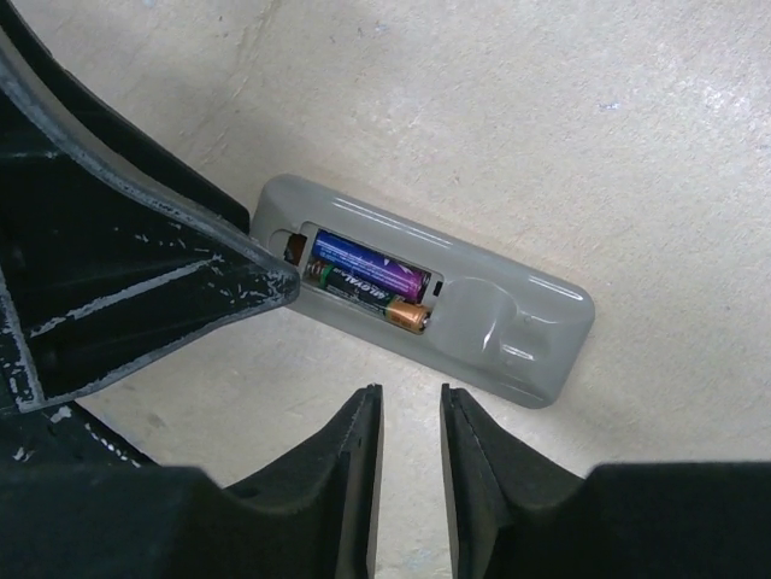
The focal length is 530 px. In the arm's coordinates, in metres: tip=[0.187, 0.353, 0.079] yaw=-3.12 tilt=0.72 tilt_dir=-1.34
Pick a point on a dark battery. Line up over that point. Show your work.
Dark battery: pixel (378, 300)
Going straight down, the gripper lands at: (434, 356)
Gap right in the image ≈ -0.020 m
Gap up in the image ≈ 0.020 m
Image right, in the arm's axes = (cos(yaw), sin(yaw)) = (cos(-3.12), sin(-3.12)) = (-1.000, -0.022)
Image up, in the arm's axes = (-sin(yaw), cos(yaw)) = (0.022, -1.000)
Move = gap right × image right + gap up × image up = -0.020 × (-1.000, -0.022) + 0.020 × (0.022, -1.000) = (0.020, -0.020) m
New position = tip + move = (0.187, 0.353) + (0.020, -0.020) = (0.207, 0.333) m
Length of the move = √(0.020² + (-0.020)²) = 0.028 m
Lined up before moving (within 0.02 m)? 0.028 ≥ 0.02, so no
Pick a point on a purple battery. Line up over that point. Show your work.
Purple battery: pixel (400, 278)
Going straight down, the gripper lands at: (434, 356)
Gap right in the image ≈ -0.012 m
Gap up in the image ≈ 0.028 m
Image right, in the arm's axes = (cos(yaw), sin(yaw)) = (cos(-3.12), sin(-3.12)) = (-1.000, -0.022)
Image up, in the arm's axes = (-sin(yaw), cos(yaw)) = (0.022, -1.000)
Move = gap right × image right + gap up × image up = -0.012 × (-1.000, -0.022) + 0.028 × (0.022, -1.000) = (0.013, -0.028) m
New position = tip + move = (0.187, 0.353) + (0.013, -0.028) = (0.200, 0.325) m
Length of the move = √(0.013² + (-0.028)²) = 0.031 m
Lined up before moving (within 0.02 m)? 0.031 ≥ 0.02, so no
